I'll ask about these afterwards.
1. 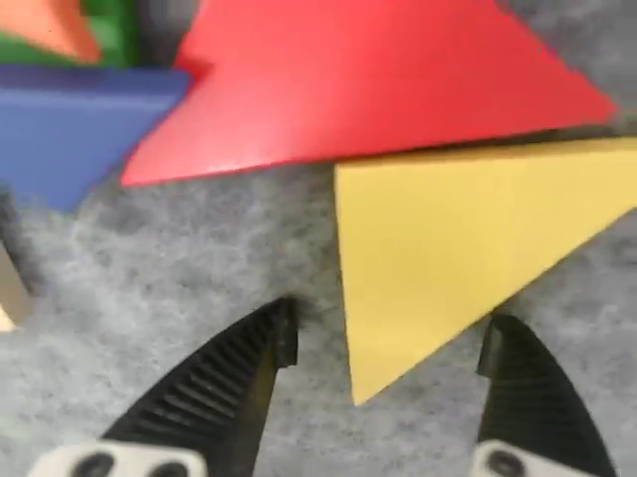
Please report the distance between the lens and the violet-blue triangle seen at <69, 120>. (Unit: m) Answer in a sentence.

The z-distance from the camera to the violet-blue triangle seen at <69, 120> is 0.079m.

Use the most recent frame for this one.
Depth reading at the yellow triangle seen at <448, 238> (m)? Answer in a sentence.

Measured from the camera, the yellow triangle seen at <448, 238> is 0.087m away.

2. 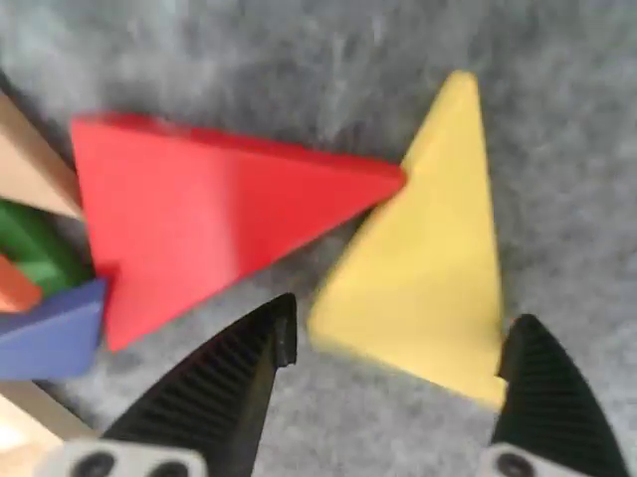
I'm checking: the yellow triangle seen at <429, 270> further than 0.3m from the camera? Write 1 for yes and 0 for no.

0

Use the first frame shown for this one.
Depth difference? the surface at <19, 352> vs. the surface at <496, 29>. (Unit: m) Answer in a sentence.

The distance from the camera to the surface at <19, 352> exceeds that to the surface at <496, 29> by 0.058m.

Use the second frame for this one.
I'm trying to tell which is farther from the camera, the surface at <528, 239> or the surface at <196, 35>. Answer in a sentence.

Between the surface at <528, 239> and the surface at <196, 35>, the more distant from the lens is the surface at <528, 239>.

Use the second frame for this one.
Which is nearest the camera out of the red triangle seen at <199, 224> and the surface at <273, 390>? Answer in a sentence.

Of the red triangle seen at <199, 224> and the surface at <273, 390>, the shallower in depth is the red triangle seen at <199, 224>.

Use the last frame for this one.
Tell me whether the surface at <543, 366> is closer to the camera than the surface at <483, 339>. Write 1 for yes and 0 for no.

1

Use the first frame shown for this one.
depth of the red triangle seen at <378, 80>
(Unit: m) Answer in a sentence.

The picture puts the red triangle seen at <378, 80> at a depth of 0.079m.

